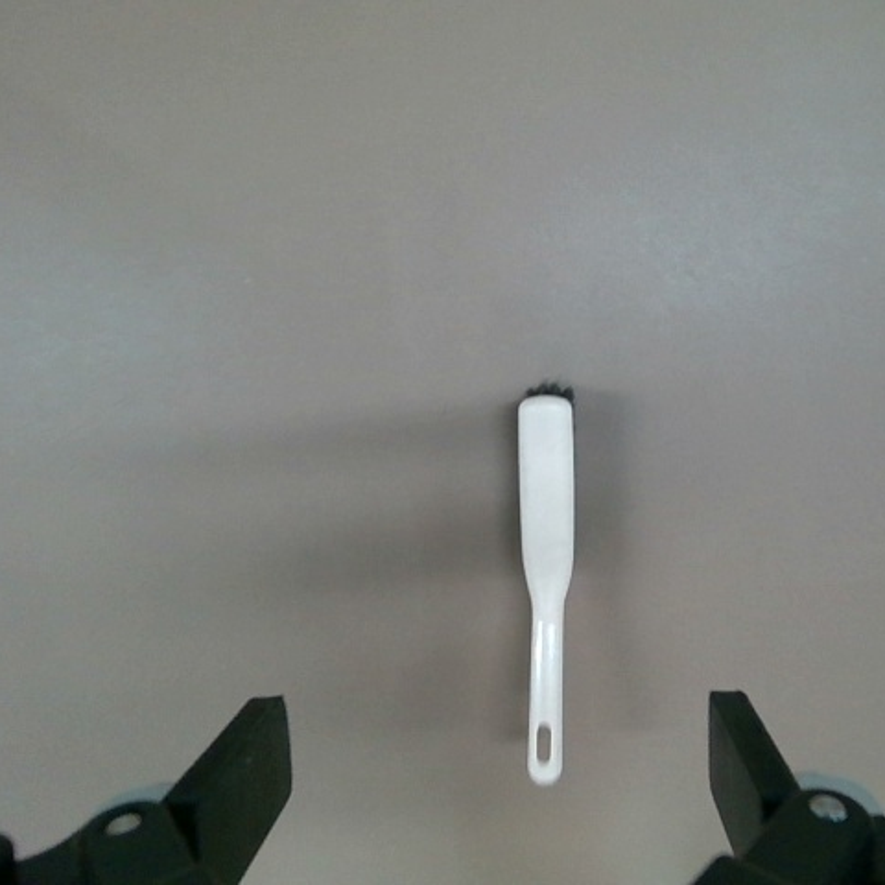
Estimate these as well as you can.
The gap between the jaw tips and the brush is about 37 centimetres.
